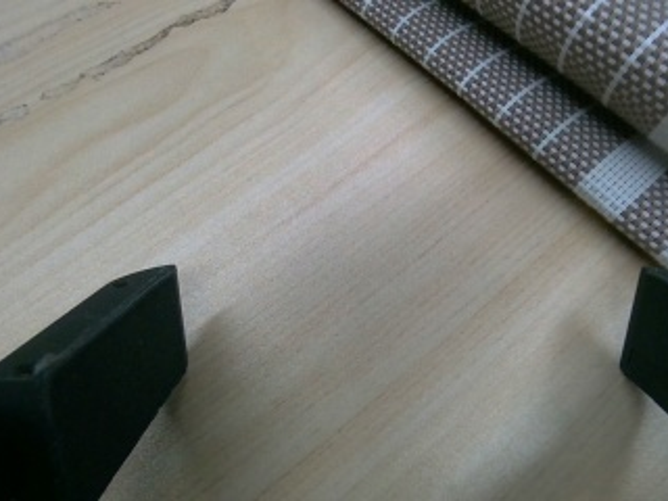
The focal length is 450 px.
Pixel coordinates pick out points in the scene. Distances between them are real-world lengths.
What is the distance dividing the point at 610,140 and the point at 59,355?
0.116 meters

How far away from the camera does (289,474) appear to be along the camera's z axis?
90 mm

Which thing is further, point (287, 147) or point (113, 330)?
point (287, 147)

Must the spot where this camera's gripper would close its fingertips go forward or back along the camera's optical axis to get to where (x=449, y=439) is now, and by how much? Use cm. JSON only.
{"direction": "back", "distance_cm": 2.3}

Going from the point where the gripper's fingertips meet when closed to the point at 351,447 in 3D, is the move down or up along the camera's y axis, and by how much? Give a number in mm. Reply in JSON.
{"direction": "down", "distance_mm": 32}

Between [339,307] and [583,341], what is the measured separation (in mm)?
54

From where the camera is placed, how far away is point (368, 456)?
9.0 centimetres

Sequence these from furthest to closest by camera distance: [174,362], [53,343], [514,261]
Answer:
[514,261] → [174,362] → [53,343]

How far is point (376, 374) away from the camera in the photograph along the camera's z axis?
0.096 metres

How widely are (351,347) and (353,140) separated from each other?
0.179 ft

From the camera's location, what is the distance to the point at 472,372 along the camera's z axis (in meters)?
0.095

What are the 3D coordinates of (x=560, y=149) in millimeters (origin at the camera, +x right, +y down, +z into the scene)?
(54, -24, 104)

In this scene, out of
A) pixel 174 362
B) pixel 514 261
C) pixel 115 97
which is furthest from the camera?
pixel 115 97

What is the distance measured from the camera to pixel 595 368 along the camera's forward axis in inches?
3.66

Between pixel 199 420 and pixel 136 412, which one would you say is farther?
pixel 199 420

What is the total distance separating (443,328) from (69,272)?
0.087m

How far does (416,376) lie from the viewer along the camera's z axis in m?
0.095

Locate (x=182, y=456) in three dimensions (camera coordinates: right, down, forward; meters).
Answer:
(-0.030, 0.041, 0.092)

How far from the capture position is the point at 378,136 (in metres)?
0.120

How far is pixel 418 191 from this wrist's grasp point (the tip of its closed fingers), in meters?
0.023

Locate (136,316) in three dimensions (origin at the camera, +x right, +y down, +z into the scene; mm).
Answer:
(-30, 10, 72)

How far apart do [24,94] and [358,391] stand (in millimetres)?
124

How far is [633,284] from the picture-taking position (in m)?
0.099

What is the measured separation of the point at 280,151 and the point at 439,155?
4.1 centimetres

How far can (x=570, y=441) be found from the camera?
0.288 feet

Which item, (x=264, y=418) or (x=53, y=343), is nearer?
(x=53, y=343)

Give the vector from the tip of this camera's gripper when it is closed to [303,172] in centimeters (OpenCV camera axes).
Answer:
(-2.5, -2.8, 0.4)
